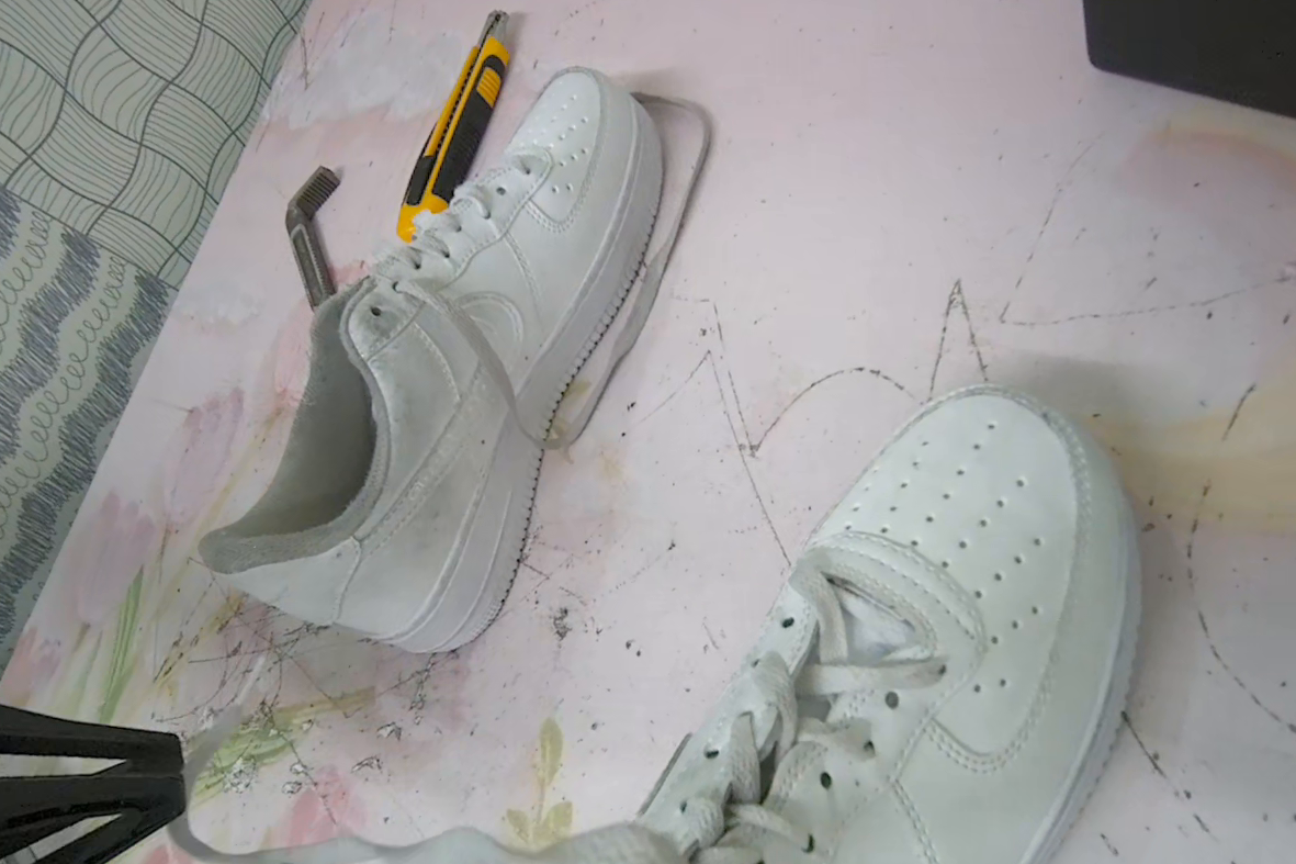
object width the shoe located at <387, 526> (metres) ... 0.104
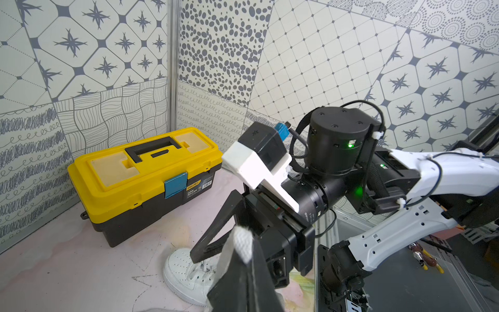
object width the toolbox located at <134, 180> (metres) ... 0.214
